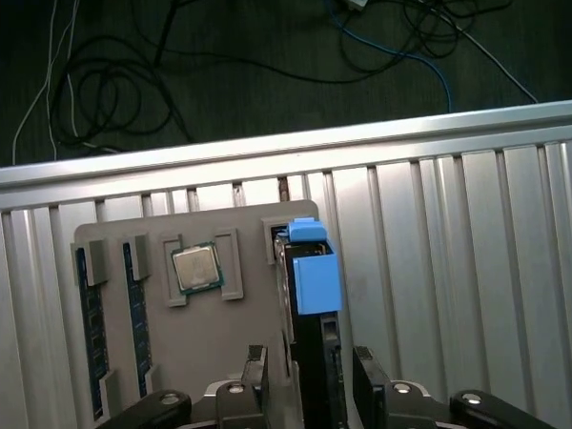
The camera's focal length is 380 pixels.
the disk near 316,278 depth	17.3 centimetres
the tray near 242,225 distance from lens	32.4 centimetres
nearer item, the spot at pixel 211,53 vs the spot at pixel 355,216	the spot at pixel 355,216
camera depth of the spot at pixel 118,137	116.3 centimetres
